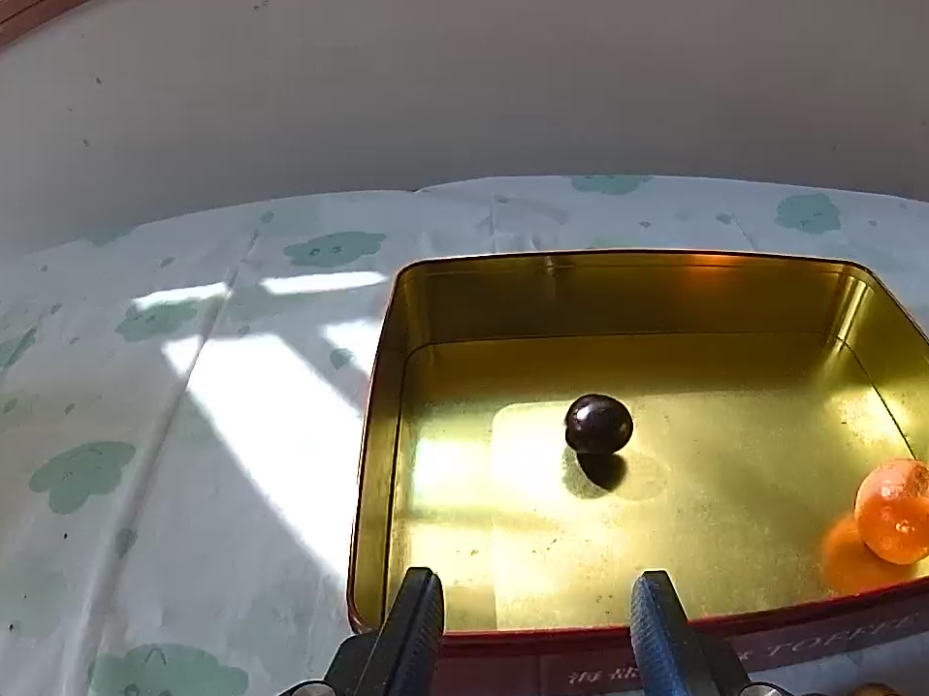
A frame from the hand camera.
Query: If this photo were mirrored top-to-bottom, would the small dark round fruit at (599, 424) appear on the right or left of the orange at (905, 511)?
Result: left
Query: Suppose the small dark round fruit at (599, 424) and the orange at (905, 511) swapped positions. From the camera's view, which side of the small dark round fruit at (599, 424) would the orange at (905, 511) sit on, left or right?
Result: left
